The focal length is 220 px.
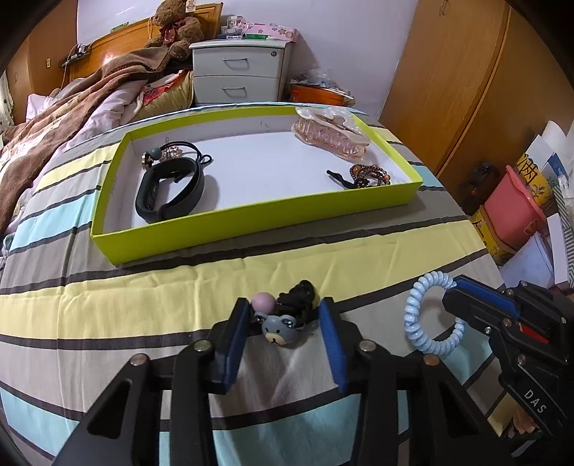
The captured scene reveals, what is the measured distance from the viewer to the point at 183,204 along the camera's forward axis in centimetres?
14.1

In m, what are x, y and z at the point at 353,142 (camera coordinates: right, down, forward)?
(0.070, -0.106, 0.197)

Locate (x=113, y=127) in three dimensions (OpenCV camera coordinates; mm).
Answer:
(-481, -338, 415)

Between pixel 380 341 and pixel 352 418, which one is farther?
pixel 380 341

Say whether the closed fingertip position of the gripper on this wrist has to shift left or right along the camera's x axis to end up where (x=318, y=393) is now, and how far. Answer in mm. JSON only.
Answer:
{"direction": "right", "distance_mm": 20}

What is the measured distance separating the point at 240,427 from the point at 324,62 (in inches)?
56.89

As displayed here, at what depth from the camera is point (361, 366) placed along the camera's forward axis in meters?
0.069

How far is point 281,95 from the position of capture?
0.885 meters

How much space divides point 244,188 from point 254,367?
0.134 metres

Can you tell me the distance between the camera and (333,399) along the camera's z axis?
10.0 cm

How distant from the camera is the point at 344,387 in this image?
2.53 inches

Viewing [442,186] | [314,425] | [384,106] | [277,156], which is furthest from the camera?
[384,106]

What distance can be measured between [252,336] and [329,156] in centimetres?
19.7

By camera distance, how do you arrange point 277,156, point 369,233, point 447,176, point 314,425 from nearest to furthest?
point 314,425 < point 369,233 < point 277,156 < point 447,176

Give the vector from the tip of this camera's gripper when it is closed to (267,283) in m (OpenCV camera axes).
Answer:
(-0.010, -0.012, 0.005)

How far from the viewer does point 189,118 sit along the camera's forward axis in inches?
7.55

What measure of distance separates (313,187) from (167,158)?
0.140 metres

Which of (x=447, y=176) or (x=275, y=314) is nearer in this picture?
(x=275, y=314)

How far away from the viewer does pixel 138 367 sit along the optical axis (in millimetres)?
60

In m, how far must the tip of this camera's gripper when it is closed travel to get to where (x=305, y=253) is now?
0.039

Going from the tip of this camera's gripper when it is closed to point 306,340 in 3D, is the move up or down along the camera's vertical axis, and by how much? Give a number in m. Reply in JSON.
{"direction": "down", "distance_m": 0.019}

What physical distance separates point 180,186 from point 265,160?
8.4cm

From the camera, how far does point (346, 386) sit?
0.064m

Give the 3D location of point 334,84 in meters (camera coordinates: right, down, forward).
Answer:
(0.292, -0.935, 0.998)

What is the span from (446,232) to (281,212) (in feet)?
0.594

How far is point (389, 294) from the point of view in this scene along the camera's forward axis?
0.142 meters

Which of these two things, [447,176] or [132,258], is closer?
[132,258]
